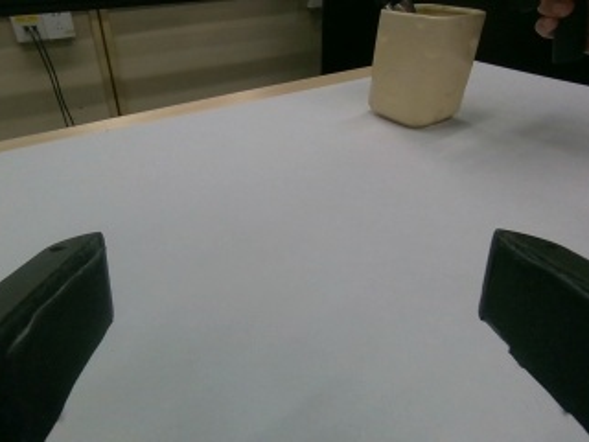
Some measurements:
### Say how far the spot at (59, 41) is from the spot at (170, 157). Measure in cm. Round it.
119 cm

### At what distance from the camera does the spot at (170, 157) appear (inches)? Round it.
14 in

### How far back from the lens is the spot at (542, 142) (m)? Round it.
0.42 m

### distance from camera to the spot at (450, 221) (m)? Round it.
0.30 m

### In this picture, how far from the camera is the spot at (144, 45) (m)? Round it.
1.39 m

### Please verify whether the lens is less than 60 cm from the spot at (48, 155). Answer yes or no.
Yes

